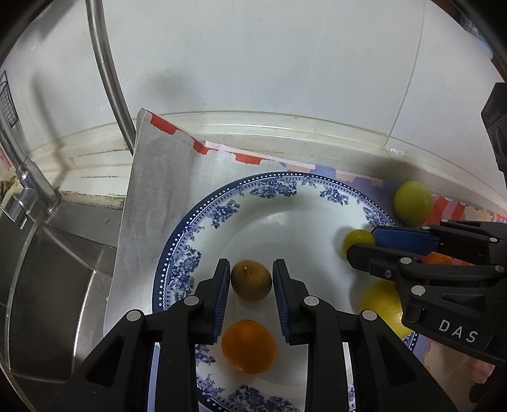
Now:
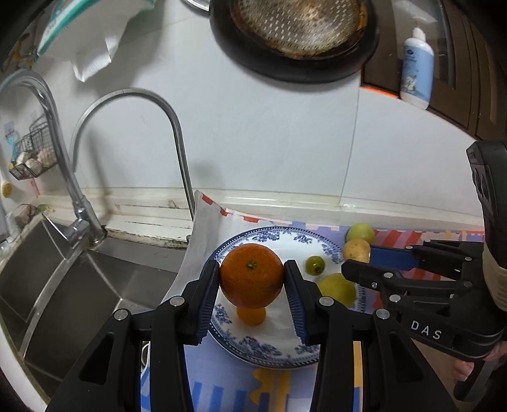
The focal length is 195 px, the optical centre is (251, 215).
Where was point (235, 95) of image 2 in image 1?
out of view
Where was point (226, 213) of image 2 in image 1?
[205, 149]
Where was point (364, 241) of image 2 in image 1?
moved
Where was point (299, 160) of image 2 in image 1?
[335, 66]
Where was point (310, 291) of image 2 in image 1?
on the gripper
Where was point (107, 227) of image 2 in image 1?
[60, 189]
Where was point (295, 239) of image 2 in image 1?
[323, 196]
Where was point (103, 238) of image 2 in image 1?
[56, 205]
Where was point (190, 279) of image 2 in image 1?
[139, 276]
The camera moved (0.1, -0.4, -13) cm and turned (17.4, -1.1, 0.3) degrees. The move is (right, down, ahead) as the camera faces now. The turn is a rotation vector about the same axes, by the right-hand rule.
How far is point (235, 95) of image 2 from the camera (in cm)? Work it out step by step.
Match in image 1: out of view, so can't triangulate
Depth ≈ 23.3 cm
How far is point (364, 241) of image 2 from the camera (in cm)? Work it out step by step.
Match in image 1: it moved, so can't triangulate
Depth ≈ 14.9 cm
